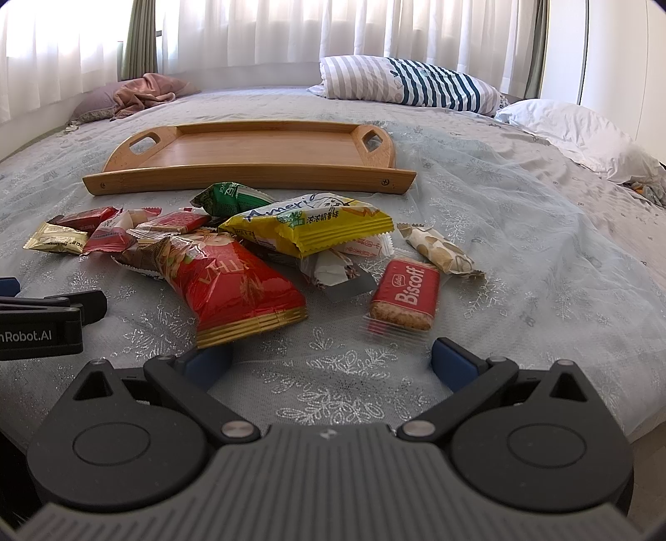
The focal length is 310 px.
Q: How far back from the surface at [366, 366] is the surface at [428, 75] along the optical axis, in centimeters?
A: 102.8
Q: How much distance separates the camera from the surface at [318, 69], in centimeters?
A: 146.3
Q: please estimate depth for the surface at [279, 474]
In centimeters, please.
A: 4.4
